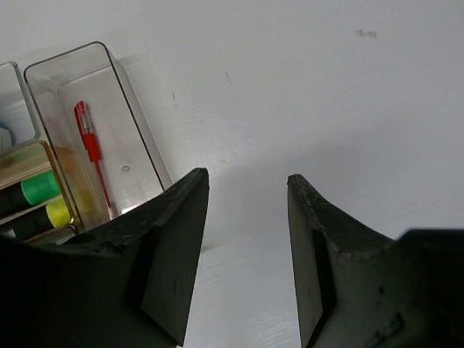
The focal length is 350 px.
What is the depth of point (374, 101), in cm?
40.2
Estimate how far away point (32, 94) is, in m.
0.309
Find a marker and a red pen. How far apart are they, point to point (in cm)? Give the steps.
Marker: at (40, 188), depth ~ 33.9 cm
Red pen: at (81, 109), depth ~ 36.8 cm
Gap across the image ~ 8.5 cm
Depth gap = 36.8 - 33.9 = 2.9 cm
Total distance = sqrt(gap across the image**2 + depth gap**2) = sqrt(8.5**2 + 2.9**2) = 9.0 cm
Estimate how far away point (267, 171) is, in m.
0.380
